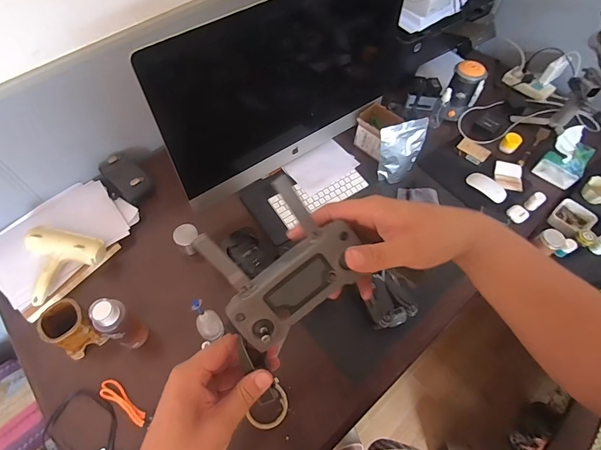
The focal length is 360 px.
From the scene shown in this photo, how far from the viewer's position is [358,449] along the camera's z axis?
1.37 meters

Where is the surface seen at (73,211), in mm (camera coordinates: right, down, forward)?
(-643, -39, 975)

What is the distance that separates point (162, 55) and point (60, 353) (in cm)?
101.7

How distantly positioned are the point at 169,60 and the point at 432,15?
891 mm

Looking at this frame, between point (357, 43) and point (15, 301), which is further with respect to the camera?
point (357, 43)

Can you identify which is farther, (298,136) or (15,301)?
(298,136)

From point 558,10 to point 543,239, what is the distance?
909mm

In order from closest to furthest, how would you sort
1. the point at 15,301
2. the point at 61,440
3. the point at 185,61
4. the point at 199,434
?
the point at 199,434 < the point at 61,440 < the point at 15,301 < the point at 185,61

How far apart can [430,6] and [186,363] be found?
1.10 m

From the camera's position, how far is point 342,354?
32.89 inches

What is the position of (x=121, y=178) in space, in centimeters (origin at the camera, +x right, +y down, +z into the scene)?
(-51.9, -13.4, 99.9)

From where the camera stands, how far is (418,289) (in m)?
0.83

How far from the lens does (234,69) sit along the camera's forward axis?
4.446 feet

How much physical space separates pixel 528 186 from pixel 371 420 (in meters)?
1.06

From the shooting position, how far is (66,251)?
0.85m

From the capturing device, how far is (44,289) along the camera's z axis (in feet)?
2.73

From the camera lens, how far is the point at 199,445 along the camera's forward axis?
302 mm

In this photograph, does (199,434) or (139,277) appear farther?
(139,277)

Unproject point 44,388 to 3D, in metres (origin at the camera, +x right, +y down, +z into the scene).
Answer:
(-0.563, 0.359, 0.767)

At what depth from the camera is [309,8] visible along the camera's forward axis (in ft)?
4.74

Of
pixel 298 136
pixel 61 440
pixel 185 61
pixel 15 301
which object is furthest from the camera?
pixel 185 61

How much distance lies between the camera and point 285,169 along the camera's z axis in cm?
107.4

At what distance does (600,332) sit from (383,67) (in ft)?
4.08
